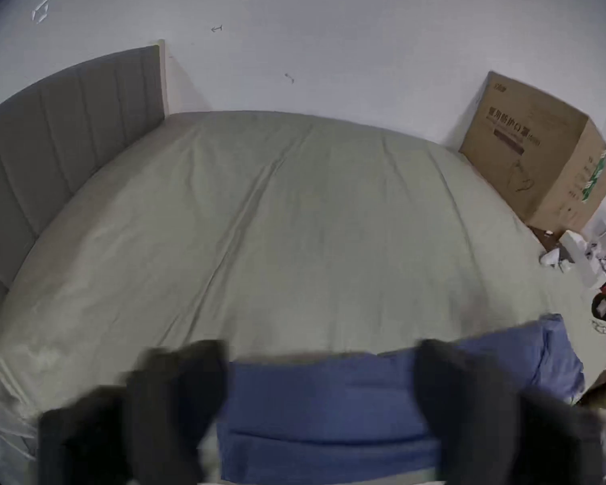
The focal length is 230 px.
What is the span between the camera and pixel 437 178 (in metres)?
0.644

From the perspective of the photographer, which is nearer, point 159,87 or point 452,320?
point 452,320

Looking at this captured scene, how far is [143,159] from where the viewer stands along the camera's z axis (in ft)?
1.827

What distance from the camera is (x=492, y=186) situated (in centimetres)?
74.1

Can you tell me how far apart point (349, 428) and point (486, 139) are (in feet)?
4.002

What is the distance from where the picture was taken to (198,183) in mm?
480

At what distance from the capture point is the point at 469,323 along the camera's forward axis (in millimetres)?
295

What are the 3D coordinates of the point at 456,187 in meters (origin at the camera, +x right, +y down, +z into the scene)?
(0.505, -0.185, 0.630)

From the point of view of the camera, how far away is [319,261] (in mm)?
361

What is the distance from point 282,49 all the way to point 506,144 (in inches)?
40.61

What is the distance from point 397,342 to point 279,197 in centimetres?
34.7

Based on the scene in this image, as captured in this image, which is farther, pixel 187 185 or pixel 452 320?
pixel 187 185

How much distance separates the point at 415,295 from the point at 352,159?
0.452 metres

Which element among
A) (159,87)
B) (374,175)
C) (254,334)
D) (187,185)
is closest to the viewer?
(254,334)

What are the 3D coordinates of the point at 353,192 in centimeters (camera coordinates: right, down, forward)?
(11.6, -11.6, 51.0)

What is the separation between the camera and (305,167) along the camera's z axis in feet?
1.866

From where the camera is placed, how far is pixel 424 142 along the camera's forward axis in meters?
0.920

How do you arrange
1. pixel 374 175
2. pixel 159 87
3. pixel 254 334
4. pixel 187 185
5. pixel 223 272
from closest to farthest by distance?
pixel 254 334
pixel 223 272
pixel 187 185
pixel 374 175
pixel 159 87

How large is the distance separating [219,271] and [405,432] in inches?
13.10

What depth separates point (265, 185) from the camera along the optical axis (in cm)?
49.1

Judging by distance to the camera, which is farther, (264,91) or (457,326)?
(264,91)

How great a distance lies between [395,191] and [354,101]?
610 millimetres

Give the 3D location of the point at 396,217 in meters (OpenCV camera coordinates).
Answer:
(0.201, -0.055, 0.464)
